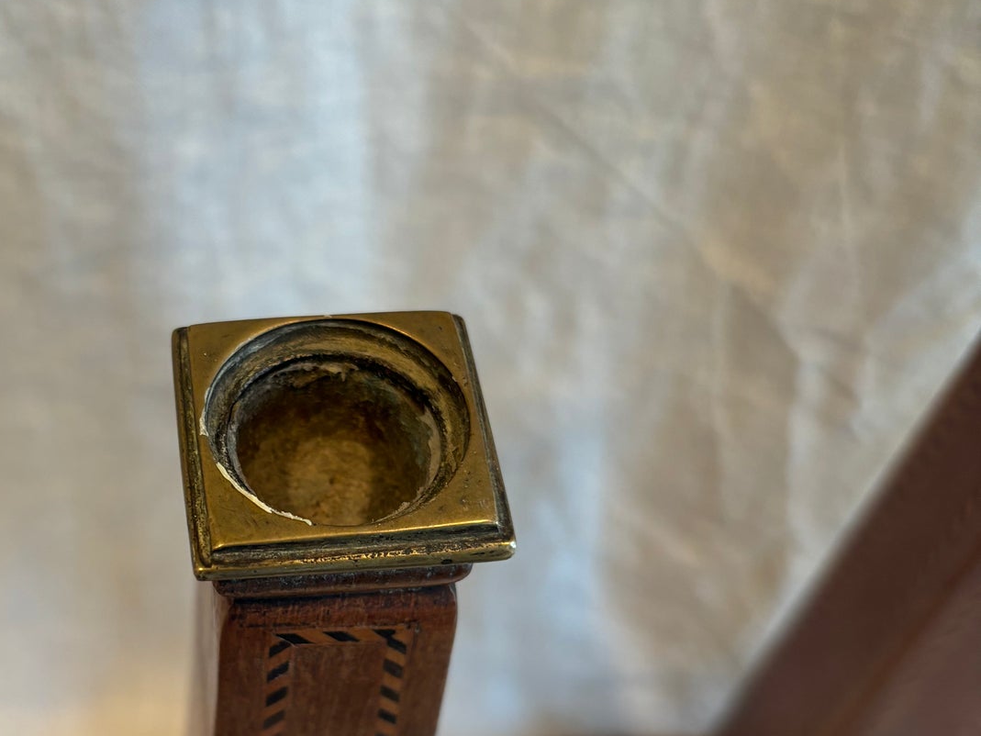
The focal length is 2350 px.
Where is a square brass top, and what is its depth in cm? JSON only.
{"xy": [336, 445], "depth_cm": 40.6}
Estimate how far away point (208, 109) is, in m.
0.52
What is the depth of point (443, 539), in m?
0.37
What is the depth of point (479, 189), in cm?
54.3
